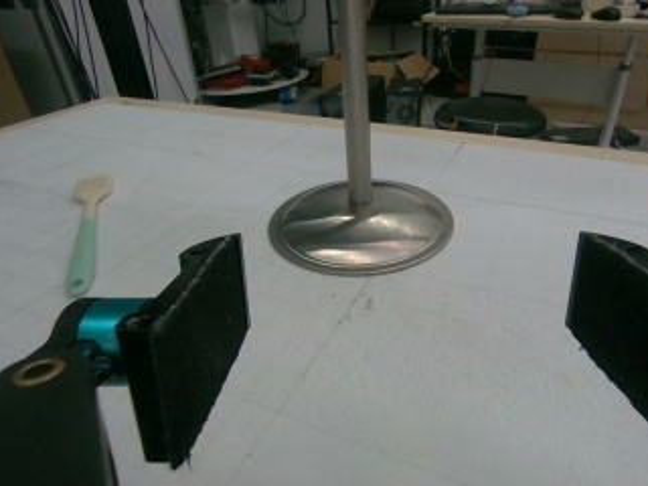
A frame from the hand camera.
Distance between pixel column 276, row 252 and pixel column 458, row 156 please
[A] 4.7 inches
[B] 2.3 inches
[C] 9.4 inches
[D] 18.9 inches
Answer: C
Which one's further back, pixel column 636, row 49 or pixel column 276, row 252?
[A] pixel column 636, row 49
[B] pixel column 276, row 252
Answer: A
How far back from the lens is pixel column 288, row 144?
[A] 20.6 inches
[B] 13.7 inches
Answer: A
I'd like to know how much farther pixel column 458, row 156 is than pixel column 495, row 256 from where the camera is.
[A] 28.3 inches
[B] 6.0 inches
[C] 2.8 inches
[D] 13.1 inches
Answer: B
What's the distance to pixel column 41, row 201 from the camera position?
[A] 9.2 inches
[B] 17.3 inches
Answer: B
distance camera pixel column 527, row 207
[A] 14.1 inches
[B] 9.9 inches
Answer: A
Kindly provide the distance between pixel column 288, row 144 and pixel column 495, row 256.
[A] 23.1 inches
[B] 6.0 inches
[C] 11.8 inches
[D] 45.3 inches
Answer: C
